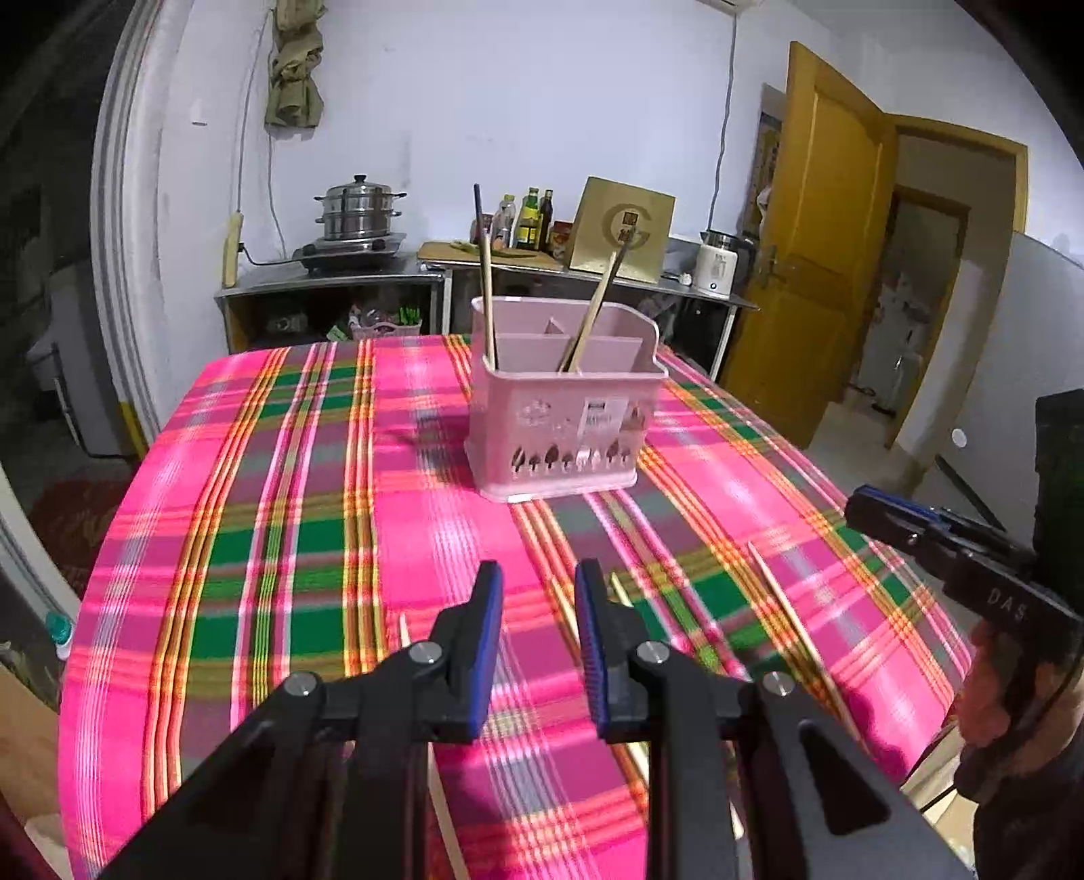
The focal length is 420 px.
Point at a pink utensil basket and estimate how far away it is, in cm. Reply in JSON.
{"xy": [547, 435], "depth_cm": 31.2}
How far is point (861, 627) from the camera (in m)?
0.250
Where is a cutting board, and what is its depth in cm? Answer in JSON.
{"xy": [434, 252], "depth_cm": 114.1}
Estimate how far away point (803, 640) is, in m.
0.242
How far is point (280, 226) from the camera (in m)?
1.206
